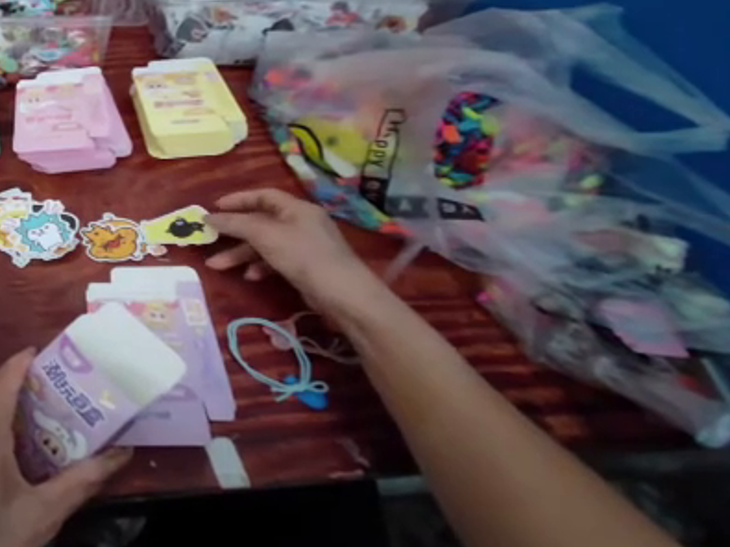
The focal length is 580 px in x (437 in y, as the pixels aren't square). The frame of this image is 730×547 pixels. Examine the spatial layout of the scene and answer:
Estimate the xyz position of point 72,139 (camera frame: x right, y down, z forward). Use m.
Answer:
(-0.211, -0.132, 0.445)

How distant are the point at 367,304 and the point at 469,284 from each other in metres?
0.170

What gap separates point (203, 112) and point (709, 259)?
35.4cm

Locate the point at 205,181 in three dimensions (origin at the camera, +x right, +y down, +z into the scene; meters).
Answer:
(-0.115, -0.095, 0.528)

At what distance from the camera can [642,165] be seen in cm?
56.9

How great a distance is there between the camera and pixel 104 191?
1.584 feet

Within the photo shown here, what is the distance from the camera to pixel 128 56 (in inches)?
23.74

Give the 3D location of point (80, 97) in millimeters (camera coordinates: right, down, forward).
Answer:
(-217, -194, 470)

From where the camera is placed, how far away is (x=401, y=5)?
676 millimetres

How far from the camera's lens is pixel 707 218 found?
21.33 inches

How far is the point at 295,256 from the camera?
41.9 cm

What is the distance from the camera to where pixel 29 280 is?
40.9 centimetres

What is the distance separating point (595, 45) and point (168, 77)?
31.5cm

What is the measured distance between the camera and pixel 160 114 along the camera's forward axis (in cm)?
50.3

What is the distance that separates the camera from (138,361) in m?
0.322

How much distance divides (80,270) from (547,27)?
425 millimetres

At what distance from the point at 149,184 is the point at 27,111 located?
143mm
